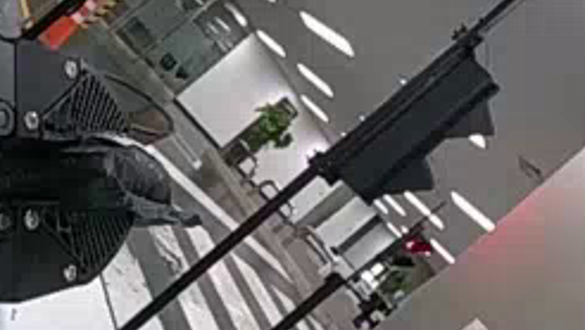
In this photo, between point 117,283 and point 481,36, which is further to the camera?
point 117,283

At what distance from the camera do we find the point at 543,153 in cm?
413.4

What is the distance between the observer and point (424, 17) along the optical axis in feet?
14.56

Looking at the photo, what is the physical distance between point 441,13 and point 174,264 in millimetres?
2879

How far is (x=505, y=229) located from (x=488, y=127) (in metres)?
0.52

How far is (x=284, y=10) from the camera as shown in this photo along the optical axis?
7.31 meters

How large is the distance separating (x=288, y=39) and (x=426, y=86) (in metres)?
5.16

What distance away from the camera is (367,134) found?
208.1cm

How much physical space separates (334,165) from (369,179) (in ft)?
0.50

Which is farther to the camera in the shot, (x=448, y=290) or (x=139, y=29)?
(x=139, y=29)

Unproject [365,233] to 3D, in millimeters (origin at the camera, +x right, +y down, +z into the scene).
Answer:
(1458, 1388, 10377)

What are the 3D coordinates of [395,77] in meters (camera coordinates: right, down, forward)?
(1.226, -1.043, 6.114)

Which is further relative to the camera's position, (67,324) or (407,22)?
(407,22)

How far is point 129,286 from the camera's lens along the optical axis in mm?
2891

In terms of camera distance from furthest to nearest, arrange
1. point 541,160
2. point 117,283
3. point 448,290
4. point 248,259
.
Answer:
1. point 248,259
2. point 541,160
3. point 117,283
4. point 448,290

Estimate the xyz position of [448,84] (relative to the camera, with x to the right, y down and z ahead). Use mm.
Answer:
(619, -321, 2046)

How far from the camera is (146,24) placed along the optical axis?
6.60m

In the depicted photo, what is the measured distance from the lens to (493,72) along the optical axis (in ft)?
13.01

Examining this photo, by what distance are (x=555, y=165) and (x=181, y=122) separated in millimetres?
4776

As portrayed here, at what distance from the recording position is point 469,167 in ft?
19.61

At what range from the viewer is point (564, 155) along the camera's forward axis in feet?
12.65

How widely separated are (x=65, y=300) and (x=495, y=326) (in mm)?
1973

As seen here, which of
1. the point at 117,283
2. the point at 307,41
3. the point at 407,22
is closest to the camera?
the point at 117,283
